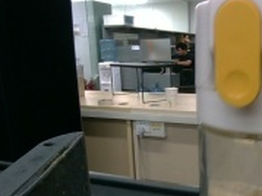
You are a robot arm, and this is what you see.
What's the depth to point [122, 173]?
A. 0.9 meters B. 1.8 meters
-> B. 1.8 meters
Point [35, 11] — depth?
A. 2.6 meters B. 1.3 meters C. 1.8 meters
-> B. 1.3 meters
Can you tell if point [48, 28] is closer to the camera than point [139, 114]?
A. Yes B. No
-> A. Yes
